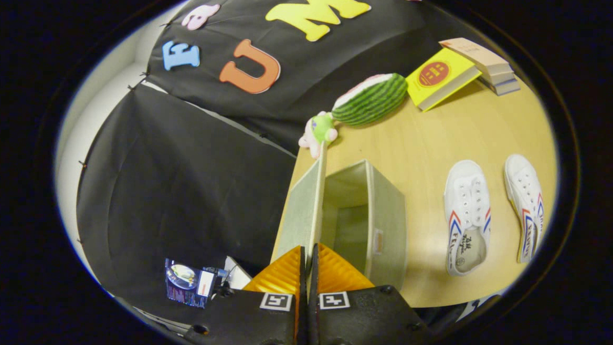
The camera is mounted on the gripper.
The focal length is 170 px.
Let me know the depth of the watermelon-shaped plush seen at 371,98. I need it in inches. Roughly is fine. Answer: 17 in.
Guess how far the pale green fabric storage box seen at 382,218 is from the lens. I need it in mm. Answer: 233 mm.
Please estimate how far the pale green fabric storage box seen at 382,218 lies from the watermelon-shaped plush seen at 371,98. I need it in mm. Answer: 395 mm.
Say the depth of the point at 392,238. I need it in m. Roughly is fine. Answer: 0.23 m.
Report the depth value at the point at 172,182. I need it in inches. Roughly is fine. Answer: 28 in.
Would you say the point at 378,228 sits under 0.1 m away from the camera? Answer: Nope.
